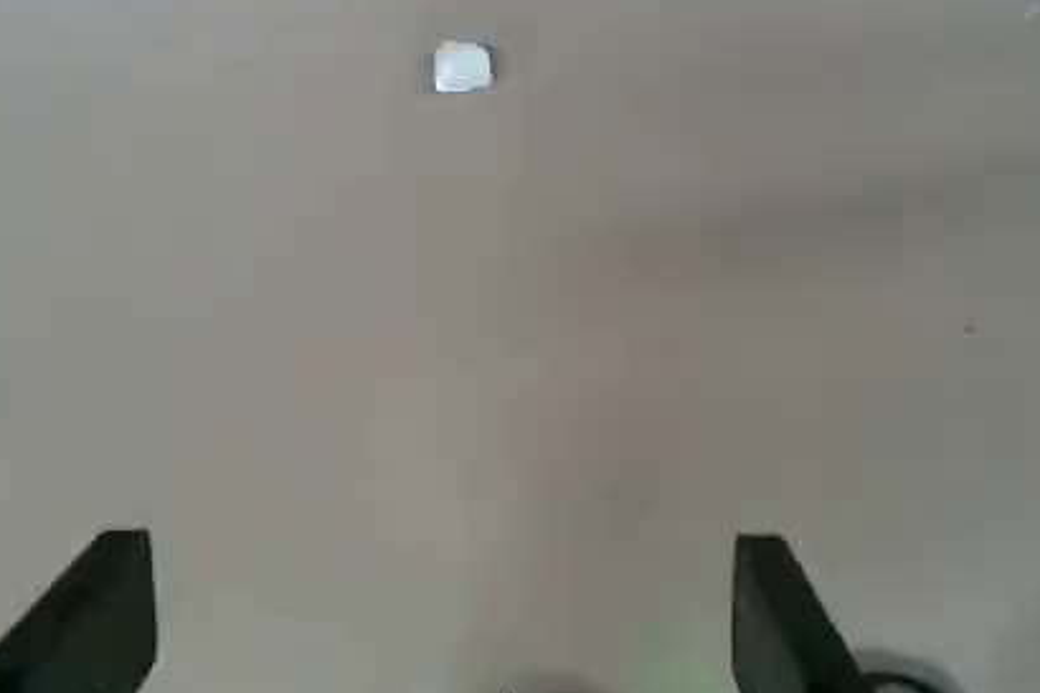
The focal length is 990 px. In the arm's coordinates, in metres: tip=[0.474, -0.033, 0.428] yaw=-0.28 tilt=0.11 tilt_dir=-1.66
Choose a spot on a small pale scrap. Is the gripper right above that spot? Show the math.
Small pale scrap: pixel (460, 62)
Where the gripper would land: (485, 147)
Offset right in the image ≈ -0.013 m
Offset up in the image ≈ 0.050 m
Image right, in the arm's axes = (cos(yaw), sin(yaw)) = (cos(-0.28), sin(-0.28)) = (0.961, -0.276)
Image up, in the arm's axes = (-sin(yaw), cos(yaw)) = (0.276, 0.961)
Move = offset right * image right + offset up * image up = -0.013 * (0.961, -0.276) + 0.050 * (0.276, 0.961) = (0.001, 0.052) m
Goal = tip + move = (0.474, -0.033) + (0.001, 0.052) = (0.475, 0.019) m
Length of the move = sqrt(0.001^2 + 0.052^2) = 0.052 m
Lined up (within 0.02 m)? 0.052 >= 0.02, so no
